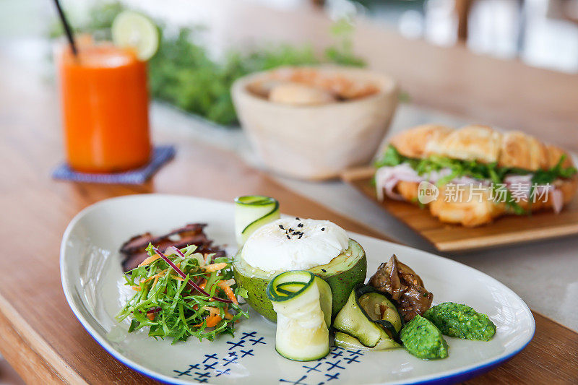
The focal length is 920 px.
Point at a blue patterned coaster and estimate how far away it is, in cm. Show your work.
Position in the image: (118, 177)
Opposite edges: (52, 177), (172, 158)
Apparent size = sqrt((172 - 52)^2 + (177 - 158)^2) = 121 px
Real size ≈ 11.0 cm
Distance = focal length * real size / apparent size = 920 * 11.0 / 121 = 83.6 cm
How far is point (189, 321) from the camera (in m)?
0.583
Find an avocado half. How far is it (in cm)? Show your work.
Position in the image: (329, 273)
Opposite edges: (240, 286), (365, 270)
Apparent size = sqrt((365 - 240)^2 + (286 - 270)^2) = 126 px
Real size ≈ 7.9 cm
Distance = focal length * real size / apparent size = 920 * 7.9 / 126 = 57.7 cm
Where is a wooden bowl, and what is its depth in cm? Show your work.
Position in the image: (316, 126)
Opposite edges: (246, 131), (390, 120)
Apparent size = sqrt((390 - 246)^2 + (131 - 120)^2) = 144 px
Real size ≈ 12.9 cm
Distance = focal length * real size / apparent size = 920 * 12.9 / 144 = 82.4 cm
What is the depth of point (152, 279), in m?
0.594
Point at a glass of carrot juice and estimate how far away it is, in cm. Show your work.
Position in the image: (104, 108)
Opposite edges: (95, 43), (113, 172)
Apparent size = sqrt((113 - 95)^2 + (172 - 43)^2) = 130 px
Real size ≈ 11.5 cm
Distance = focal length * real size / apparent size = 920 * 11.5 / 130 = 81.4 cm
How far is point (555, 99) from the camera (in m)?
1.047
